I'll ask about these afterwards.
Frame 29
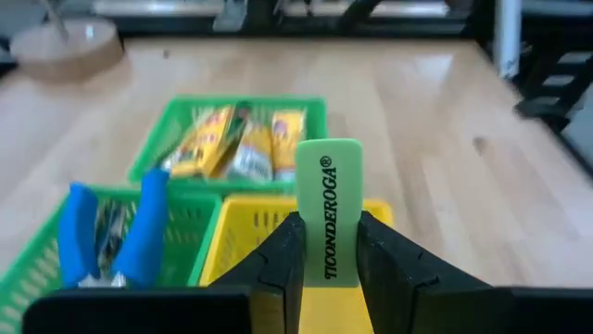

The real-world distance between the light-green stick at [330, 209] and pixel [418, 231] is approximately 18.9 cm.
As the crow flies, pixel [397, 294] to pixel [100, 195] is 21.7 cm.
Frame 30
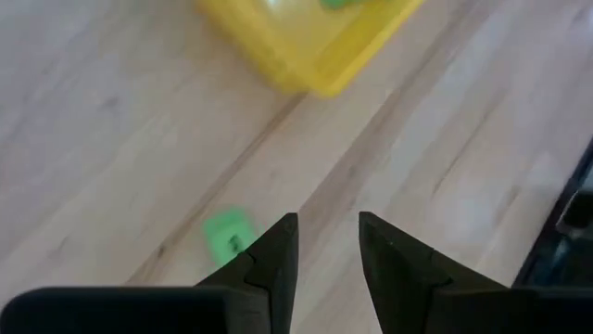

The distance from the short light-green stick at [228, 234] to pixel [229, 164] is 4.0 cm.
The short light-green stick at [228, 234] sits 16.7 cm from the camera.
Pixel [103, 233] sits 14.4 cm from the camera.
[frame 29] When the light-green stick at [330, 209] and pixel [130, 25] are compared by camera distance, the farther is pixel [130, 25].
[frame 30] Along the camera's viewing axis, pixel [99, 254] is 14.3 cm out.
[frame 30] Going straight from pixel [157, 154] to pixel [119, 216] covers 3.5 cm.
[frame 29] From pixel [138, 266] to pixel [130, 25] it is 52.6 cm.
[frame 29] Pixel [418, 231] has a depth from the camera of 25.5 cm.
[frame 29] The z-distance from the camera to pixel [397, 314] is 6.8 cm.
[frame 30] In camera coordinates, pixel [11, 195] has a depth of 13.1 cm.
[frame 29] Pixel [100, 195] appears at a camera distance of 21.1 cm.
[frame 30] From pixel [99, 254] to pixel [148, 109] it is 7.4 cm.
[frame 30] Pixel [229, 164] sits 16.7 cm from the camera.
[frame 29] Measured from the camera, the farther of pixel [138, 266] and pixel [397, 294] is pixel [138, 266].
